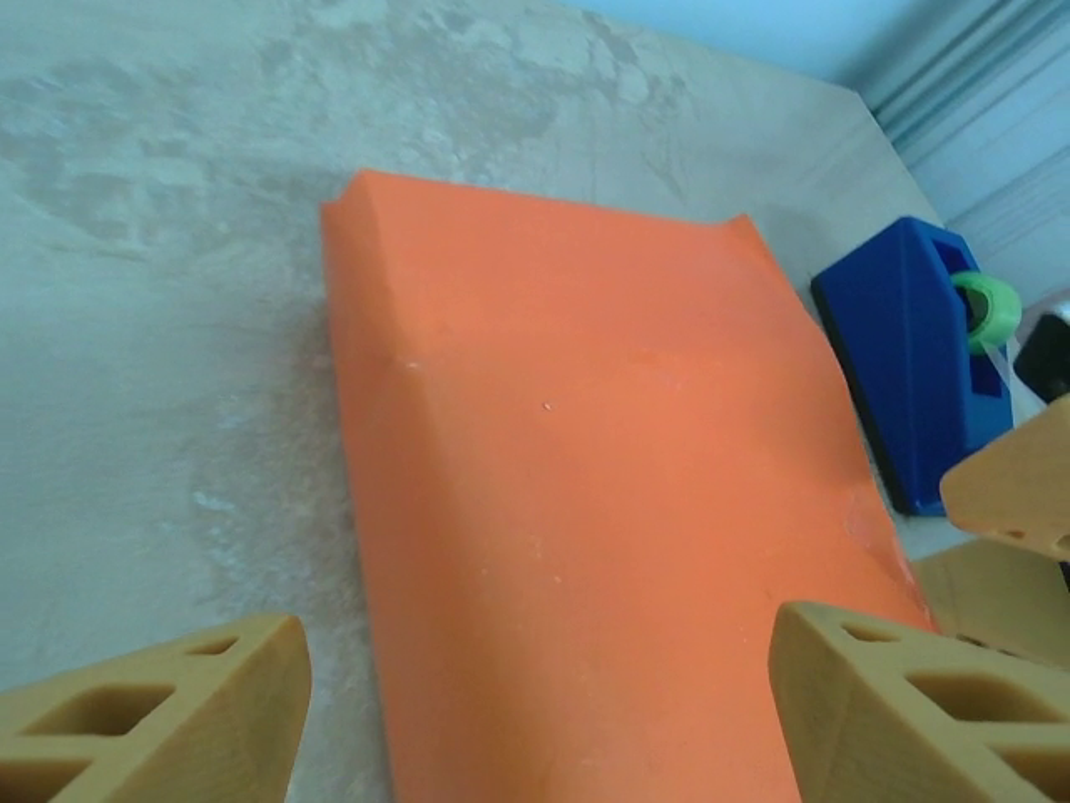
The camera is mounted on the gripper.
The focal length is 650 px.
> Which way should the green roll slide to reach the nearer side edge of the photo, right or left?
right
> To centre the green roll by trimming the frame, which side should I trim, left or right?
left
